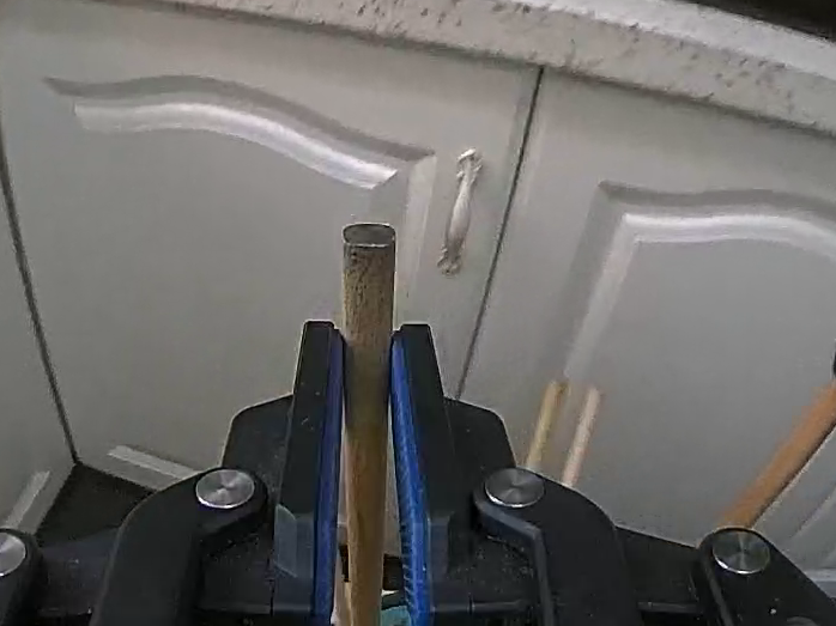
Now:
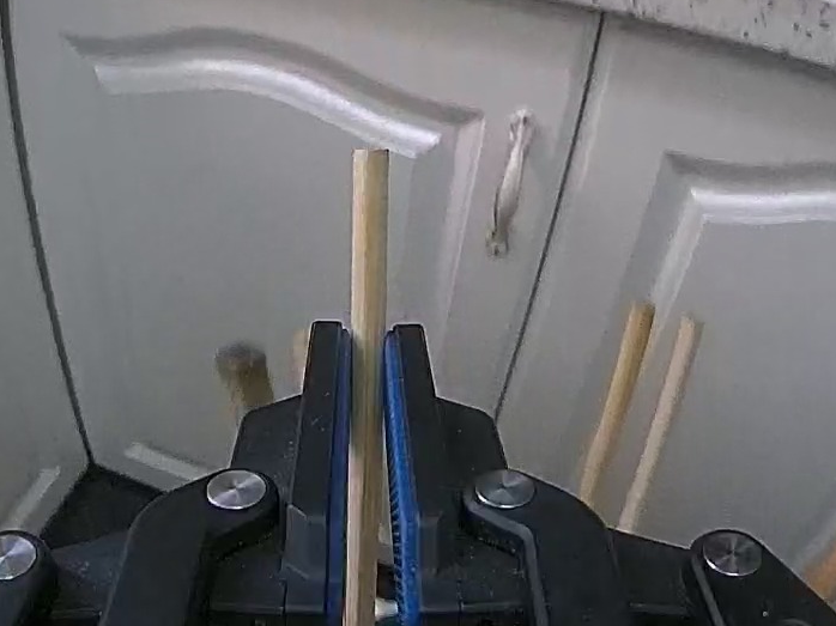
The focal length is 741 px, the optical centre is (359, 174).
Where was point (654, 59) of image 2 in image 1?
[589, 102]
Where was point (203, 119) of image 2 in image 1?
[177, 156]
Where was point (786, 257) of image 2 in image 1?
[712, 272]
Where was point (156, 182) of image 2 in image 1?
[134, 212]
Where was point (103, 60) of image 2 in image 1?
[82, 102]
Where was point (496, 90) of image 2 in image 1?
[445, 130]
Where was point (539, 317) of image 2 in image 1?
[489, 327]
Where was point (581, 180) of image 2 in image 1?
[523, 208]
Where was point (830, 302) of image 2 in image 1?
[755, 309]
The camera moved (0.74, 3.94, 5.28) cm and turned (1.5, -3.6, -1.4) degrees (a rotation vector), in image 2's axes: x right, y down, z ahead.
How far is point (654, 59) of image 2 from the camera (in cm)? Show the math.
In image 1: (589, 102)
Lens distortion: too large to triangulate
Depth ≈ 43.0 cm
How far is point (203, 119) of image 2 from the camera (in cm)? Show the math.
In image 1: (177, 156)
Lens distortion: small
With the camera's turn undone = (177, 156) rotated by (-1.5, 3.6, 1.4) degrees = (226, 172)
Disparity in y = 172 - 119 = 53 px
Pixels from centre = 172 - 174 = -2 px
Depth = (focal length × move down - pixels from centre × move ahead) / disparity = (741 × 3.94 - (-2) × 5.28) / 53 = (2919.54 - (-10.56)) / 53 = 2930.1 / 53 = 55.3 cm
